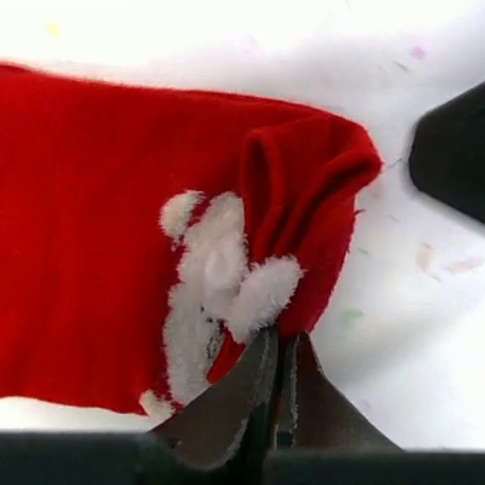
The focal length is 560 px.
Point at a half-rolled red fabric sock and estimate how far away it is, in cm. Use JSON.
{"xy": [84, 243], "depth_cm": 13.3}
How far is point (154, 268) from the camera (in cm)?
13.8
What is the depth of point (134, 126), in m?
0.132
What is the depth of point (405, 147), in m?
0.166
